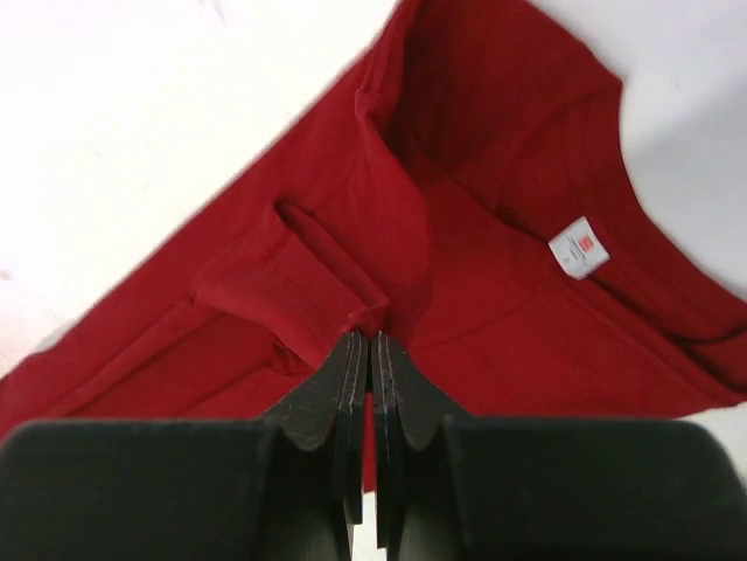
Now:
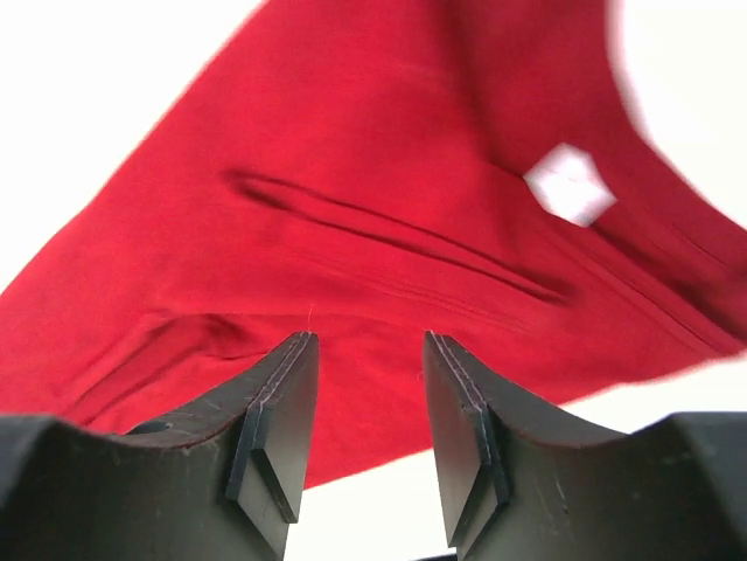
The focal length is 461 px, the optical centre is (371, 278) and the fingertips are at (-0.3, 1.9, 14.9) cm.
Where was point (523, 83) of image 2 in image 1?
[538, 165]
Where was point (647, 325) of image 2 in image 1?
[646, 369]
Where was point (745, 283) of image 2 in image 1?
[731, 338]
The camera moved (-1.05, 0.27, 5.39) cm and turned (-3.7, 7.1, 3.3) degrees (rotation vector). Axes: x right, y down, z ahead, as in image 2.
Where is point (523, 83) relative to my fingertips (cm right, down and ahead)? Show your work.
Match in image 1: (538, 165)
Lens distortion: small
With the camera's turn undone = (538, 165) rotated by (3.7, -7.1, -3.3) degrees = (471, 130)
Disparity in x = 471 - 523 = -52 px
Pixels from centre = 471 - 371 = 100 px
Depth = (focal length · move right - pixels from centre · move ahead) / disparity = (461 · (-1.05) - 100 · 5.39) / (-52) = (-484.05 - 539) / (-52) = -1023.05 / (-52) = 19.7 cm
Right of the camera = (x - centre x) · depth / focal length = (523 - 371) · 19.7 / 461 = 6.5 cm
Down from the camera = (y - centre y) · depth / focal length = (83 - 278) · 19.7 / 461 = -8.3 cm
From the fingertips = (right, down, depth) - fingertips = (6.5, -8.3, 19.7) - (-0.3, 1.9, 14.9) = (6.8, -10.2, 4.8) cm
Between the fingers? no
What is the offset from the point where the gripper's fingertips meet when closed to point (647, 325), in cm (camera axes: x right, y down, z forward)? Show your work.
Match in image 1: (646, 369)
Lens distortion: small
With the camera's turn undone = (646, 369) rotated by (3.7, -7.1, -3.3) degrees = (575, 321)
Disparity in x = 575 - 647 = -72 px
Pixels from centre = 575 - 371 = 204 px
Depth = (focal length · move right - pixels from centre · move ahead) / disparity = (461 · (-1.05) - 204 · 5.39) / (-72) = (-484.05 - 1099.56) / (-72) = -1583.61 / (-72) = 22.0 cm
Right of the camera ≈ 13.4 cm
Down from the camera ≈ 2.2 cm
From the fingertips = (right, down, depth) - fingertips = (13.4, 2.2, 22.0) - (-0.3, 1.9, 14.9) = (13.7, 0.3, 7.1) cm
Between the fingers? no
